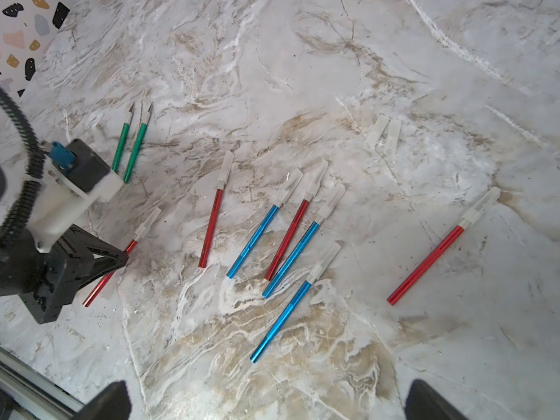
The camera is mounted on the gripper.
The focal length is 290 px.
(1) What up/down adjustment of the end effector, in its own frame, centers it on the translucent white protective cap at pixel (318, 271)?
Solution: down 7.3cm
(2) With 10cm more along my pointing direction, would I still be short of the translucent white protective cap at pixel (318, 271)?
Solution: yes
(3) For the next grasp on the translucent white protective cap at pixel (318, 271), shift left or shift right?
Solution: right
